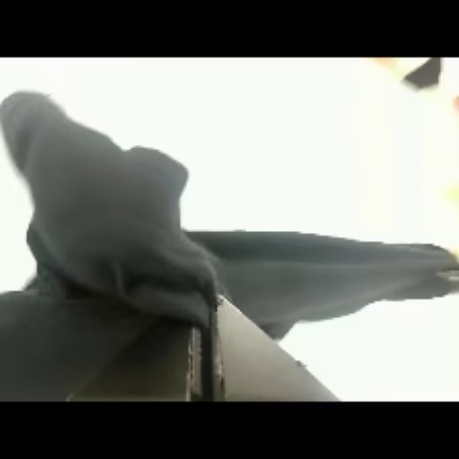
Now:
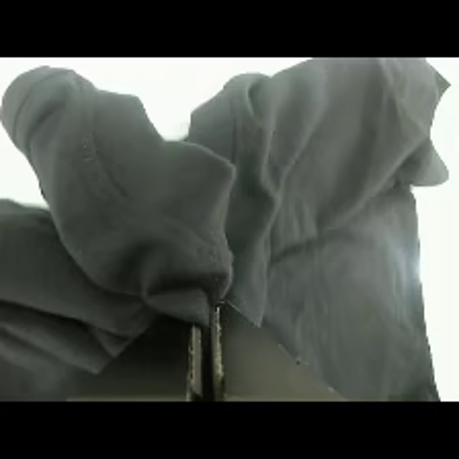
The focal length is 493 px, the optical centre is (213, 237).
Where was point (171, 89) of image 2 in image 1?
out of view
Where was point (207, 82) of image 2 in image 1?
out of view
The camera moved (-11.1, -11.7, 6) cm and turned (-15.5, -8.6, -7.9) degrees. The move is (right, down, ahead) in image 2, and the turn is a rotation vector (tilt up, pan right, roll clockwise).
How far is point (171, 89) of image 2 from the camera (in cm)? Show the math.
In image 1: out of view, so can't triangulate
Estimated depth ~ 27.3 cm
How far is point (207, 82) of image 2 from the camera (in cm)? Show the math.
In image 1: out of view, so can't triangulate
Estimated depth ~ 29.1 cm
